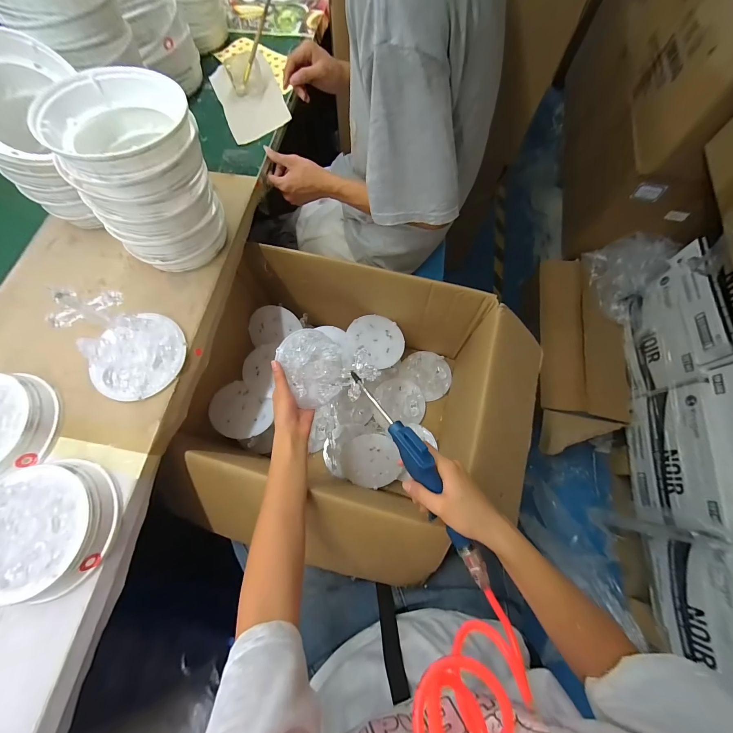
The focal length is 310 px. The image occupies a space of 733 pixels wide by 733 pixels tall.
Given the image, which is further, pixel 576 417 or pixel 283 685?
pixel 576 417

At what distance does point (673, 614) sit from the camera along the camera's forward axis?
812 millimetres

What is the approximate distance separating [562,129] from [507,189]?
25.01 inches

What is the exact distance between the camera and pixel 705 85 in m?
0.77

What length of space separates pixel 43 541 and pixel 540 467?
1220 mm

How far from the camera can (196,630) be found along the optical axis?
26.75 inches

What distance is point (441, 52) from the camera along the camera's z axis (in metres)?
0.35

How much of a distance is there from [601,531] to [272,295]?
1277 mm

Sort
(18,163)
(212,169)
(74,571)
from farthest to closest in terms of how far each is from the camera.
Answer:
(212,169) > (18,163) > (74,571)

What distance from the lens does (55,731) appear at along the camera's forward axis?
0.33m

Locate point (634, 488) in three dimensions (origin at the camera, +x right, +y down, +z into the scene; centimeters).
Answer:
(83.9, 38.3, 98.6)

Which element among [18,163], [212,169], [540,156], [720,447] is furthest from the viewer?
[540,156]

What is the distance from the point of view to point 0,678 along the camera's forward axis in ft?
1.09

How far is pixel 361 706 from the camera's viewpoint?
15.17 inches

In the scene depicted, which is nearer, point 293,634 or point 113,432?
point 293,634

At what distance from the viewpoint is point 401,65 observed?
34.8 cm

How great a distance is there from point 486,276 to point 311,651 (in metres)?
1.41

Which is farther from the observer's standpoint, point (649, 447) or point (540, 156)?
point (540, 156)

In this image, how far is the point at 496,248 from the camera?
147.6 cm

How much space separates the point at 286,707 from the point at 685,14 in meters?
1.66

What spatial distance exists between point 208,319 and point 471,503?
0.45m

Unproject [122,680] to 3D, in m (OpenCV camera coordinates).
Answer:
(-0.448, 0.576, 0.578)

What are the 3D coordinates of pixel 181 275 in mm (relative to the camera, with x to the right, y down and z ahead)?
(-296, -145, 504)
